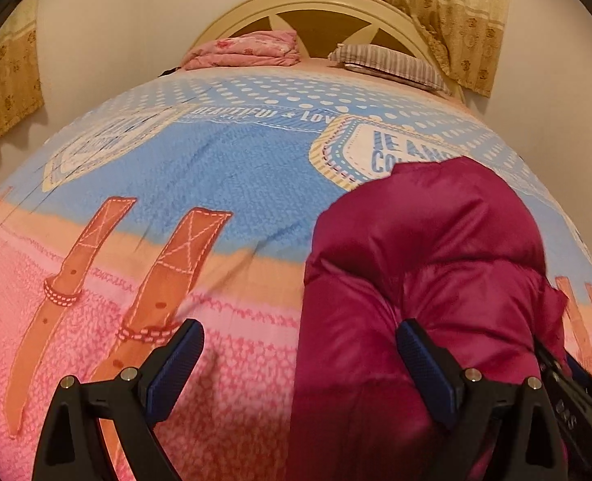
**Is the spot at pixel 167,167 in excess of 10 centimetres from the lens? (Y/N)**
Y

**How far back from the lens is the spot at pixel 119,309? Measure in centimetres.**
Depth: 14.8 centimetres.

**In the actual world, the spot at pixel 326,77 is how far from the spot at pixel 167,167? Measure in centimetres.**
Around 77.9 centimetres.

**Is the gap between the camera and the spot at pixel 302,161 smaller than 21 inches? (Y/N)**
Y

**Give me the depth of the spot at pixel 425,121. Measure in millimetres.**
The depth is 517 millimetres.

